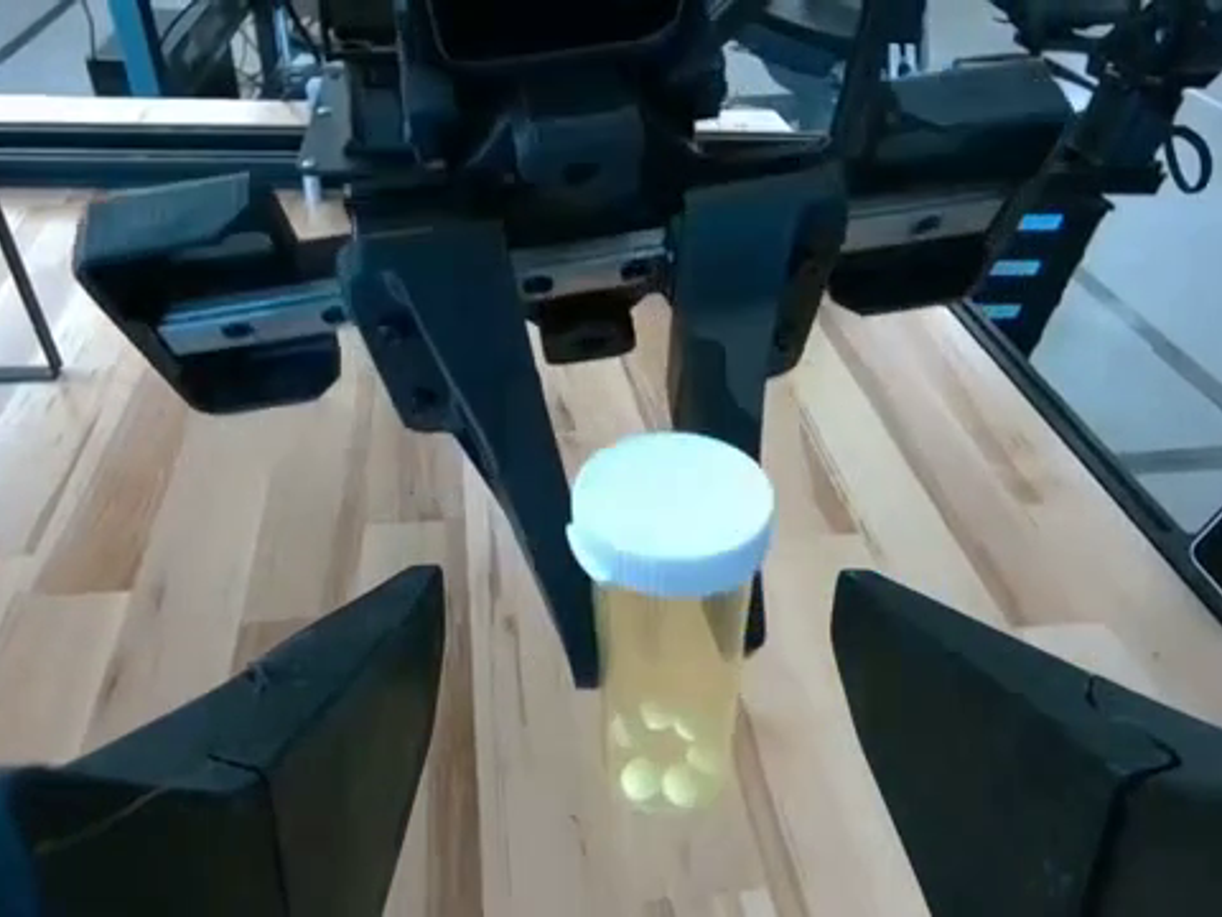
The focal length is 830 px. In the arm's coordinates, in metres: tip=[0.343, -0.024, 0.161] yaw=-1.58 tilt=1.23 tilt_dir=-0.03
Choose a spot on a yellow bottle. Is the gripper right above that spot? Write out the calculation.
Yellow bottle: at (668, 495)
Spot straight below the gripper: (656, 608)
Error right in the picture ≈ 0.001 m
Error up in the picture ≈ 0.012 m
Picture right, in the arm's axes = (cos(yaw), sin(yaw)) = (cos(-1.58), sin(-1.58)) = (-0.009, -1.000)
Picture up, in the arm's axes = (-sin(yaw), cos(yaw)) = (1.000, -0.009)
Move = error right × picture right + error up × picture up = 0.001 × (-0.009, -1.000) + 0.012 × (1.000, -0.009) = (0.012, -0.001) m
Target = tip + move = (0.343, -0.024) + (0.012, -0.001) = (0.355, -0.025) m
Distance to move = √(0.012² + (-0.001)²) = 0.012 m
Lined up (within 0.02 m)? 0.012 < 0.02, so yes
